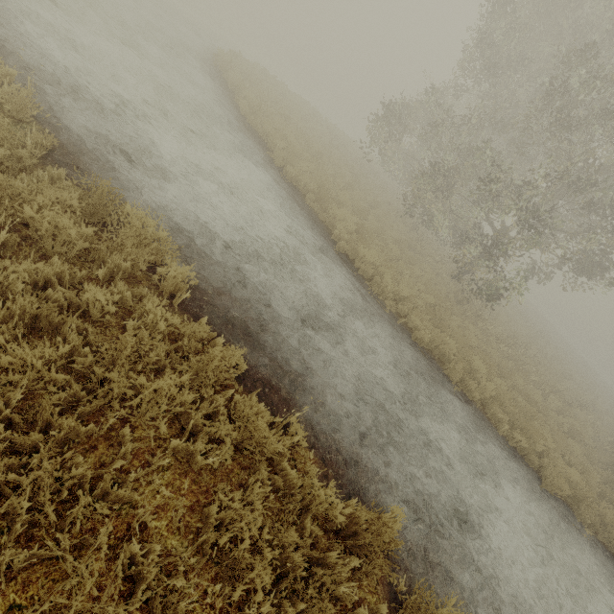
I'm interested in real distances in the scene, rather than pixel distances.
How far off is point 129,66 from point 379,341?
36.0 ft

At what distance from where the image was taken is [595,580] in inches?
284

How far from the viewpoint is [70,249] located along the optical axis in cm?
394

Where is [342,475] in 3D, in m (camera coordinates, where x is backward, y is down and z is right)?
(-4.43, 2.43, 0.50)

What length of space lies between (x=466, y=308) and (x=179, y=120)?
13791mm

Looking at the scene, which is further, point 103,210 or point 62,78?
point 62,78

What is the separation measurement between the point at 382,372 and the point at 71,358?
5.86 metres

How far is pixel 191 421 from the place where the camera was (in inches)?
126

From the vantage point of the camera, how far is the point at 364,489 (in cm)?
453

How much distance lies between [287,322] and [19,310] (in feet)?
12.7

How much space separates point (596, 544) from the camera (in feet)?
27.5

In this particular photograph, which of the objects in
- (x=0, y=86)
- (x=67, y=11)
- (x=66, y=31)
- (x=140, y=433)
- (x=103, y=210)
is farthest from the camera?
(x=67, y=11)

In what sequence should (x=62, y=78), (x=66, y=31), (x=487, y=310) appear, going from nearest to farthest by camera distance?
(x=62, y=78) → (x=66, y=31) → (x=487, y=310)

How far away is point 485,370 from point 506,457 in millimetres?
2572

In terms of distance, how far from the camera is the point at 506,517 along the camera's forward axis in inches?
257

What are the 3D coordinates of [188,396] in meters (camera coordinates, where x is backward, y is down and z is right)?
(-3.15, 0.92, -1.22)

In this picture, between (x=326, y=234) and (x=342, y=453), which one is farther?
(x=326, y=234)

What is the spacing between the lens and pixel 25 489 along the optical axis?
2252 millimetres

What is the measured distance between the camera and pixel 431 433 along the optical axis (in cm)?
678

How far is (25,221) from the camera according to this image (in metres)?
3.62

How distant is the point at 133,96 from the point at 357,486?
1048cm

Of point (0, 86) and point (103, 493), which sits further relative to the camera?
point (0, 86)

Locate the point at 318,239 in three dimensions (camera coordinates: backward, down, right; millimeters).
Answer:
(-9781, -2155, 382)
